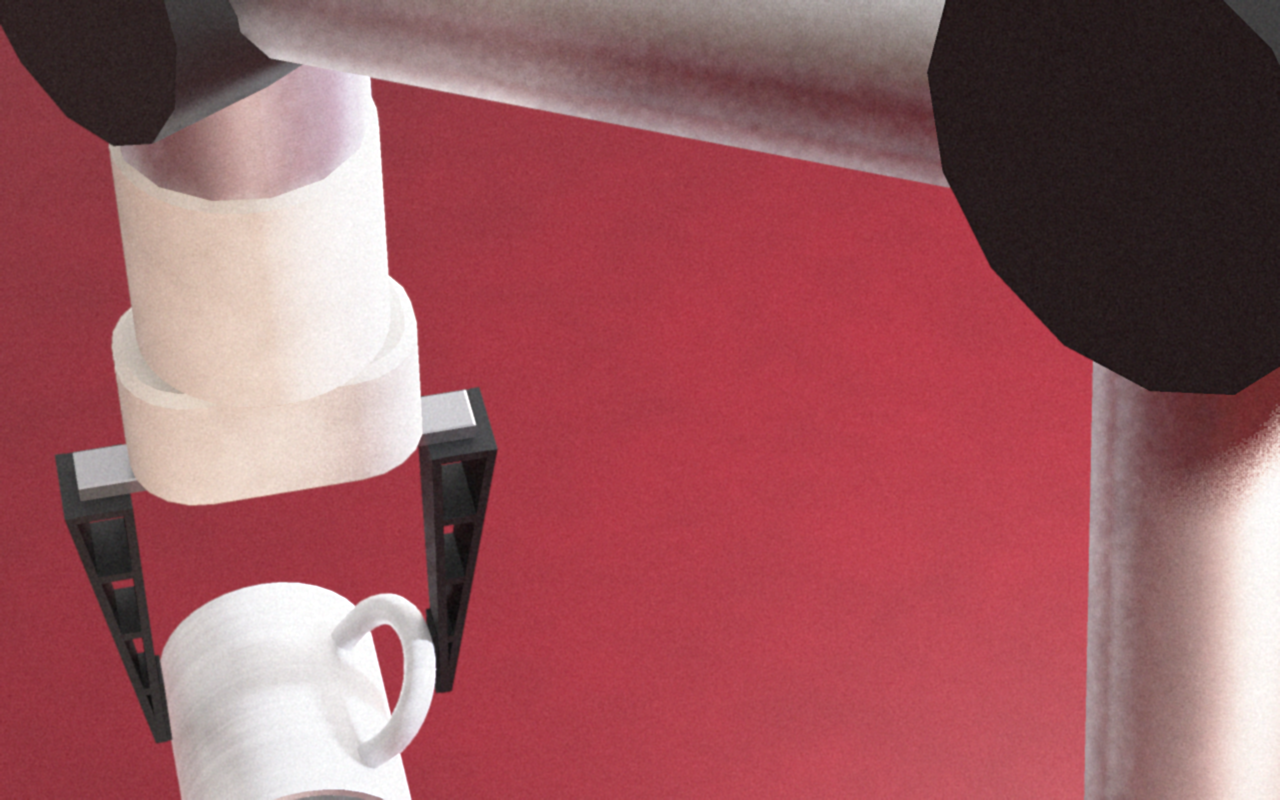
Checking: how far is the surface at (1192,441) from my camera right now?
Answer:
Looking through the camera, the surface at (1192,441) is about 0.602 metres away.
How far do you reckon the surface at (305,670) is from the mug @ (293,696)?
Answer:
A string stretched from the surface at (305,670) to the mug @ (293,696) would measure 0.013 metres.
Please compare the surface at (1135,706) and the mug @ (293,696) and say which is nearer to the camera.
Answer:
Checking the surface at (1135,706) against the mug @ (293,696), the one with less depth is the surface at (1135,706).
If I'm looking through this camera, how far away is the surface at (810,664)?
Answer:
The depth of the surface at (810,664) is 1.559 metres.
What depth does the camera see the surface at (182,479) at?
Answer:
The z-distance from the camera to the surface at (182,479) is 0.919 metres.
Find the depth of the surface at (1031,72).
Answer:
From the viewpoint of this photo, the surface at (1031,72) is 0.565 metres away.
For the surface at (257,507) and the surface at (305,670), whose distance to the camera is larger?
Answer:
Comparing the surface at (257,507) with the surface at (305,670), the object at greater depth is the surface at (257,507).
